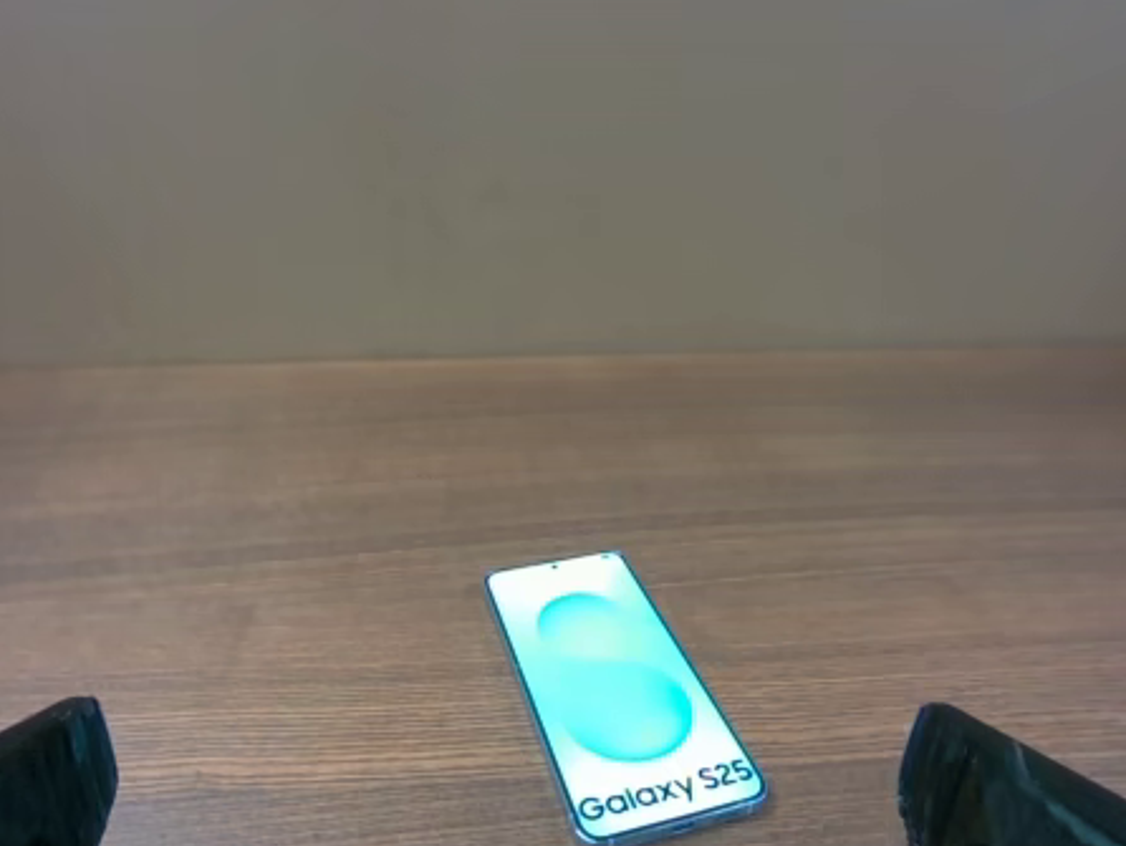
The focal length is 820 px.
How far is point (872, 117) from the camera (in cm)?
56.3
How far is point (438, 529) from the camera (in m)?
0.428
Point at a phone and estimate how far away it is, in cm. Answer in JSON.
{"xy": [657, 776], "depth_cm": 28.5}
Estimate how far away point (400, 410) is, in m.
0.544
